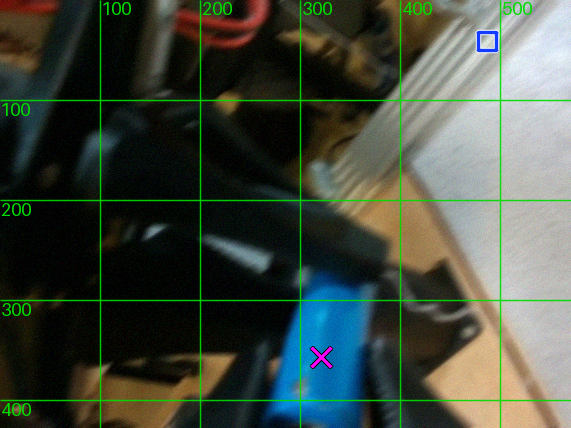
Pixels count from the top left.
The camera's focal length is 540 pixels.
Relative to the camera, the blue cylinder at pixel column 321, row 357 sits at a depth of 9.5 centimeters.
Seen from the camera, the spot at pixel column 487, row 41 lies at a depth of 48.5 centimeters.
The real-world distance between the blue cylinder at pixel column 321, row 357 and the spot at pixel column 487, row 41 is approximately 46.2 centimeters.
